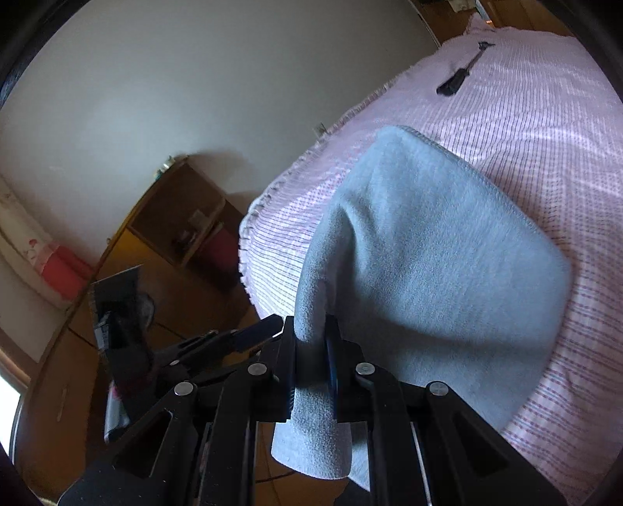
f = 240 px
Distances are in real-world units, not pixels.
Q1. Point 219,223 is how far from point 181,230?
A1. 8.5 inches

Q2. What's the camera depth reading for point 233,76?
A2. 43.7 inches

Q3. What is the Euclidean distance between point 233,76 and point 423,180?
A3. 62.9 inches

